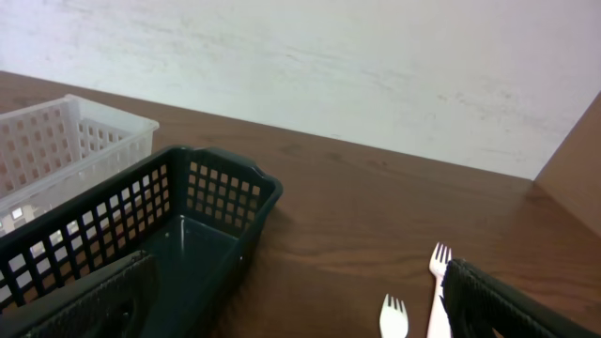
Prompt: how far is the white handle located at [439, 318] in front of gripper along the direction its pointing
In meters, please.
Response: 0.139m from the fingertips.

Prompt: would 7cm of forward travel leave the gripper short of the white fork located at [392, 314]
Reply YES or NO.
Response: YES.

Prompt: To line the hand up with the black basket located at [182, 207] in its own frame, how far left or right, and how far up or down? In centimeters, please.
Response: Go 12.9cm left and 10.9cm down.

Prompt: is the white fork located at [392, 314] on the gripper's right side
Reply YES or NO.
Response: YES.

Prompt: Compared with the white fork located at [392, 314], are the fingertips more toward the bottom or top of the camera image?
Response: The fingertips are closer to the top edge than the white fork located at [392, 314].

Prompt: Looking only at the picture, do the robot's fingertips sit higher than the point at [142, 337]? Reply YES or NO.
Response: YES.

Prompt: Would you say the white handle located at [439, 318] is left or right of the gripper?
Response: Right, no doubt.

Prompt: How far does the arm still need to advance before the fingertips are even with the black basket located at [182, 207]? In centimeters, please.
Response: It's 21.5cm.

